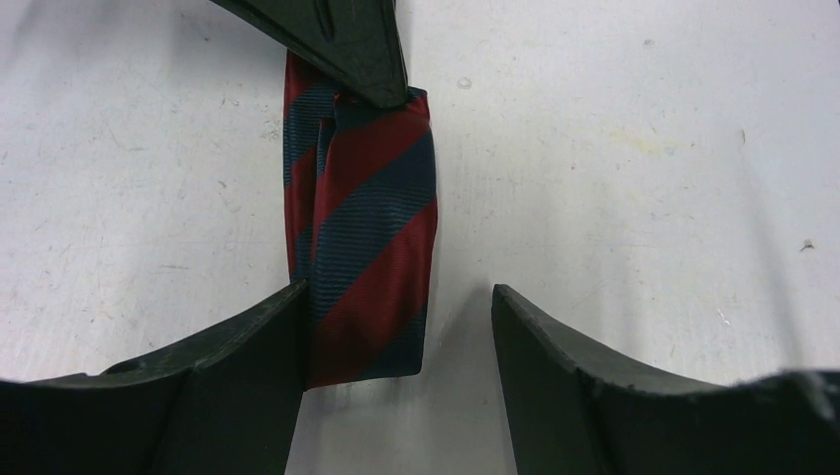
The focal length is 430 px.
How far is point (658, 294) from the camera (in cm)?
15.9
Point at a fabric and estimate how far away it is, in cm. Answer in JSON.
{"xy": [360, 185], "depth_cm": 13.3}
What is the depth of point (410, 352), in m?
0.129
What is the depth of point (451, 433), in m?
0.144
